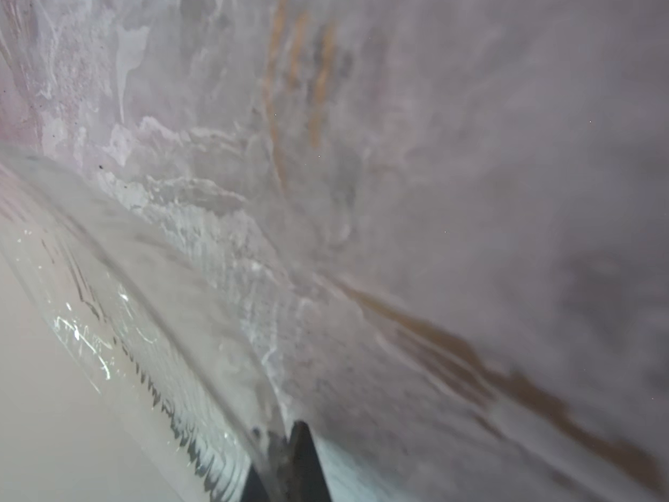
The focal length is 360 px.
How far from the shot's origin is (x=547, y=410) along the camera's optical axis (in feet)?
0.19

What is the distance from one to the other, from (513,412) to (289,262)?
1.87 inches

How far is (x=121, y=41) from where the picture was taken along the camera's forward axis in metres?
0.09

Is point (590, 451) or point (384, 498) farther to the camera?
point (384, 498)

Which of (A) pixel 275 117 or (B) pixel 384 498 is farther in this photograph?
(B) pixel 384 498

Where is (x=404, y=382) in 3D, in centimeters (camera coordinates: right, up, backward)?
(1.3, -2.3, -7.3)

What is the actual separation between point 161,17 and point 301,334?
0.08 meters

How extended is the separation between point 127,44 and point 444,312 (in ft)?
0.34

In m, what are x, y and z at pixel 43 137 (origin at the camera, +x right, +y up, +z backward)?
(-0.171, 0.063, -0.187)

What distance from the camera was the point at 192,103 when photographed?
0.08 metres

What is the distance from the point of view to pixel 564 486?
60 mm

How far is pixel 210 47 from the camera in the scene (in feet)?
0.23

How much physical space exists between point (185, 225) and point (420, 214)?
8.0cm

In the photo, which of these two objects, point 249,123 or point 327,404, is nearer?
point 249,123

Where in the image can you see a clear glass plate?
[108, 302]

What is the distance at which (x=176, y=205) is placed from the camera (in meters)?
0.11

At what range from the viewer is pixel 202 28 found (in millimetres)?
71

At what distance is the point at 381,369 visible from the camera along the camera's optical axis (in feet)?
0.25
